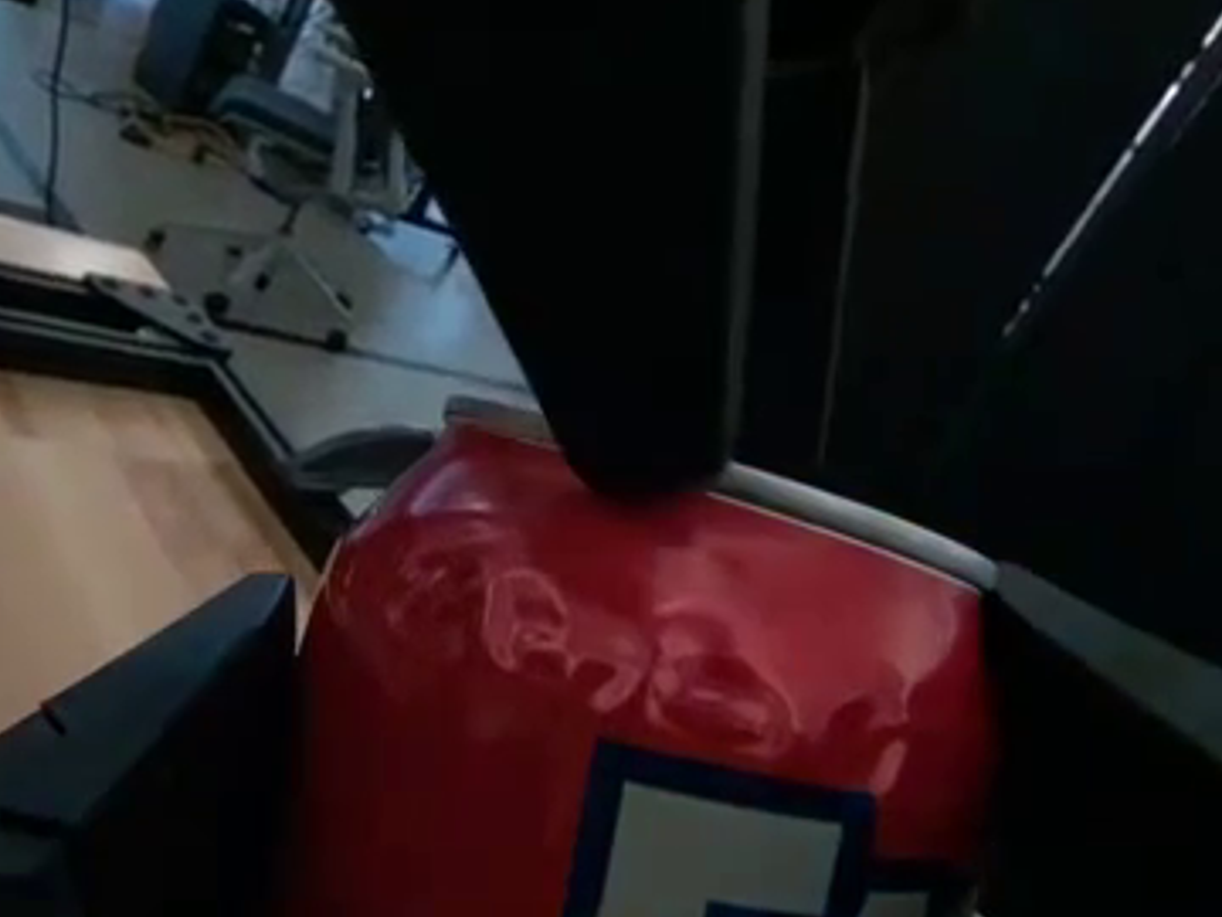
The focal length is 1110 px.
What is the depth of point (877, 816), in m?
0.077
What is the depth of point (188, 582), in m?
0.418
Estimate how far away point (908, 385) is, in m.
1.332
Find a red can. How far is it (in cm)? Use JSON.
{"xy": [636, 833], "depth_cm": 7.6}
